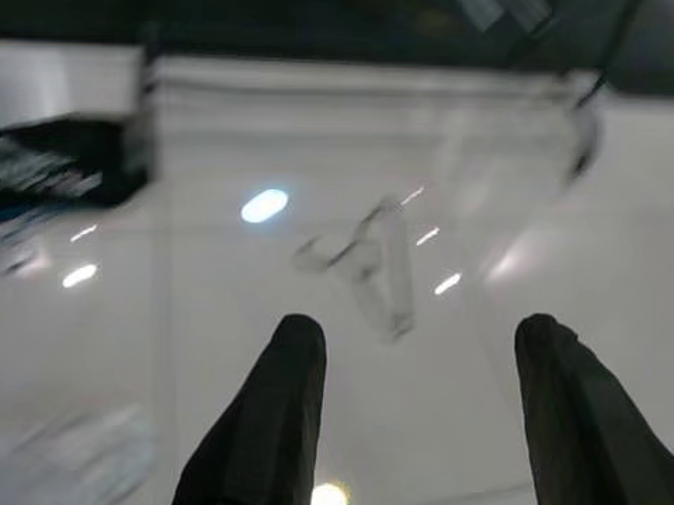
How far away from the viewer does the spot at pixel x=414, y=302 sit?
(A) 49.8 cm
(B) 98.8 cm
B
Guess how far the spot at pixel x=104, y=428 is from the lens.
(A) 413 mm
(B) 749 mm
B
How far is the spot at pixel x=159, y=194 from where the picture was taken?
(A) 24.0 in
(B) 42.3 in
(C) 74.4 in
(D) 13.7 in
B
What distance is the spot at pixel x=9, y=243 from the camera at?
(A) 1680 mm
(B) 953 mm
B
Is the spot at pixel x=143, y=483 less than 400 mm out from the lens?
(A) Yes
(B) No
B
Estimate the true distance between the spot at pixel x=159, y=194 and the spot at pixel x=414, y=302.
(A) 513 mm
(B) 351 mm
A
